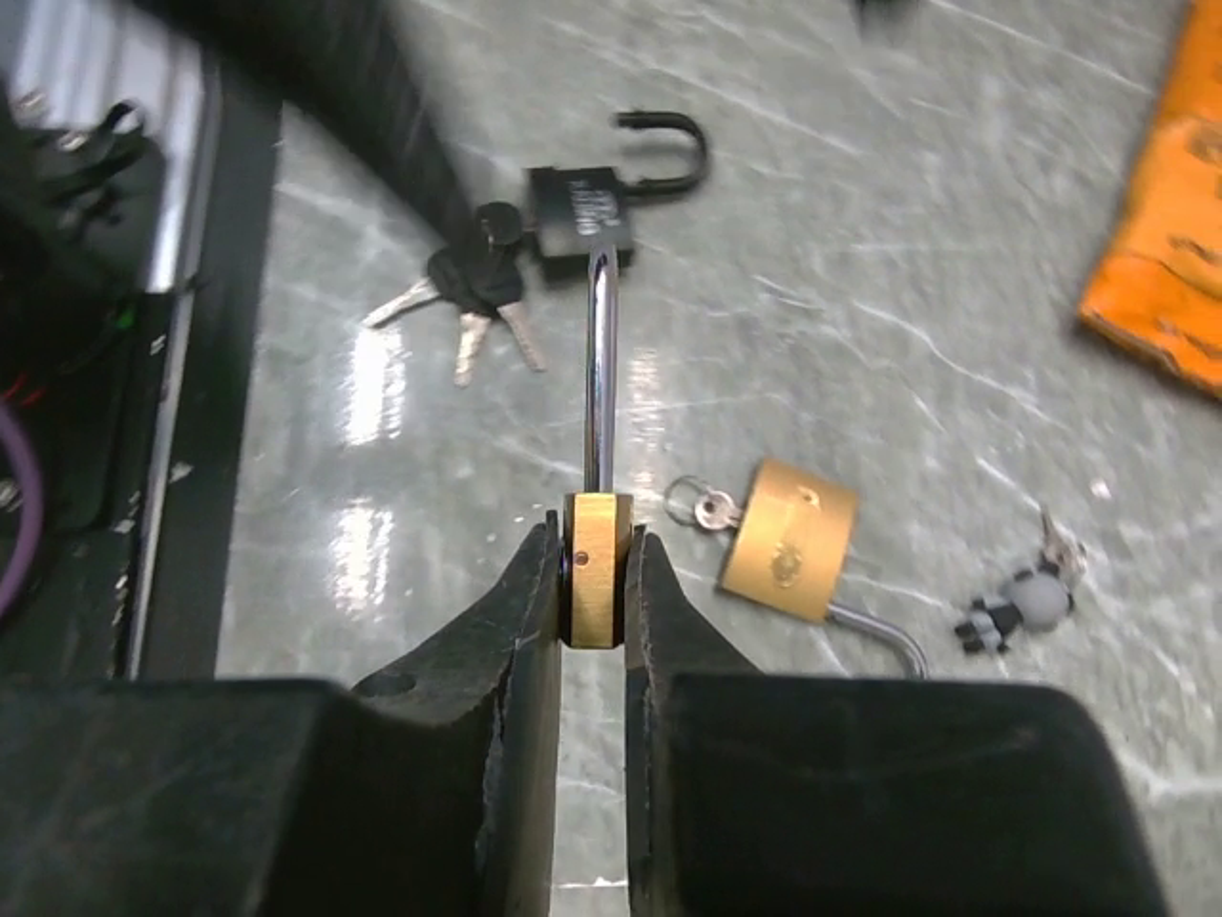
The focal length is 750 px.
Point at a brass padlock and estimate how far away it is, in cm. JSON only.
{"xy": [791, 545], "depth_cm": 34.9}
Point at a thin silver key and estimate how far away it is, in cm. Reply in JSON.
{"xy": [510, 314], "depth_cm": 37.4}
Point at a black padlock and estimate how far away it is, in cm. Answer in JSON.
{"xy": [575, 205], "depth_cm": 36.8}
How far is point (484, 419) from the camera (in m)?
0.37
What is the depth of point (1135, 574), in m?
0.38
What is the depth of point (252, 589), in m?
0.34
